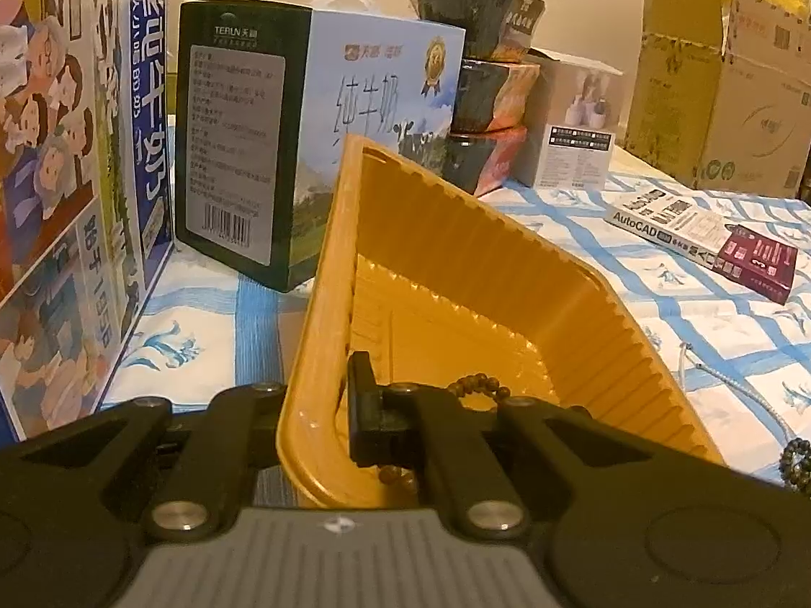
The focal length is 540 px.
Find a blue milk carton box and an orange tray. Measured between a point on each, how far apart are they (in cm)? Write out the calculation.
Blue milk carton box: pixel (274, 81), depth ≈ 33.9 cm
Orange tray: pixel (433, 282), depth ≈ 34.2 cm
Gap across the image ≈ 16.7 cm
Depth gap = 34.2 - 33.9 = 0.3 cm
Total distance = √(gap across the image² + depth gap²) = √(16.7² + 0.3²) = 16.7 cm
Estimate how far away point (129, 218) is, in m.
0.308
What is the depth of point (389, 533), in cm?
5.7
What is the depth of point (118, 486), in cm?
6.6
